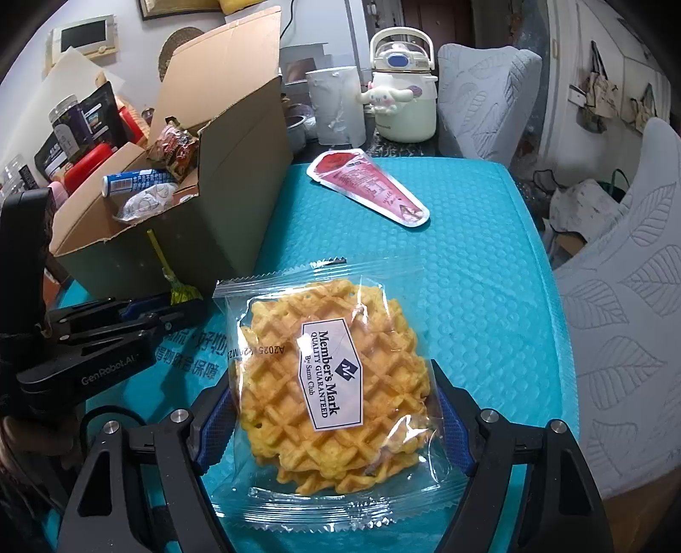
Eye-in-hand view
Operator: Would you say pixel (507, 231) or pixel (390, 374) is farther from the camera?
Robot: Pixel (507, 231).
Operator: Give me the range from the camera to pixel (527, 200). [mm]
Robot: Around 1080 mm.
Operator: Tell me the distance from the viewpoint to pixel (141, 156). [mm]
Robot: Around 284 mm.
